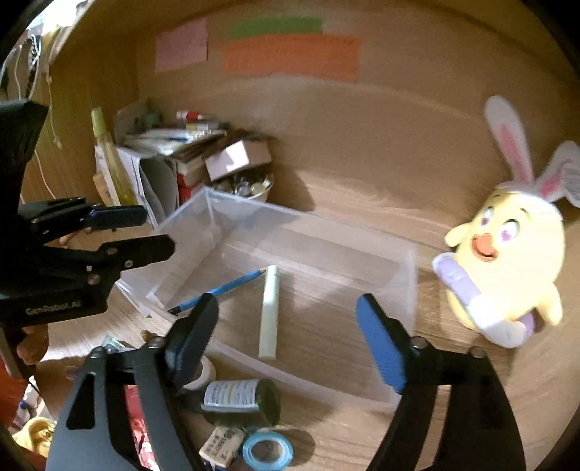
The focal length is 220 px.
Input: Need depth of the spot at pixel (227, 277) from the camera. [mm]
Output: Maybe 265 mm.
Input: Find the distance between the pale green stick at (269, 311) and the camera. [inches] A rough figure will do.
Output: Maybe 8 in.
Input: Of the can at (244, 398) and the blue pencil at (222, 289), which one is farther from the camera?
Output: Looks like the blue pencil.
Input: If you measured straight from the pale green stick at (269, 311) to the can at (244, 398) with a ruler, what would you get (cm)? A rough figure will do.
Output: Somewhere around 10 cm.
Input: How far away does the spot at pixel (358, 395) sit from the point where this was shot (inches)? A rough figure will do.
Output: Depth: 6 in.
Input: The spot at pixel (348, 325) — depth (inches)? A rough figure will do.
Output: About 9 in.
